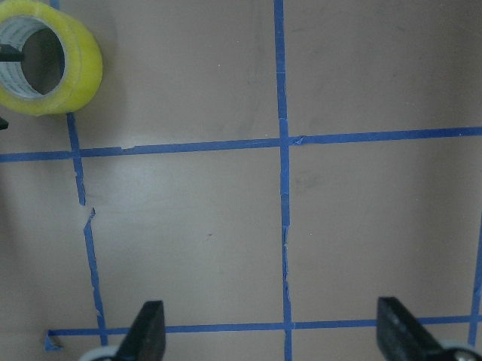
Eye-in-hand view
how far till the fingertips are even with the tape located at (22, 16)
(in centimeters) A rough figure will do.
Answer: 20 cm from the fingertips.
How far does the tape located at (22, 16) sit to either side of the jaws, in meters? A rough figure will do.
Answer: Should be 0.23 m to the left.
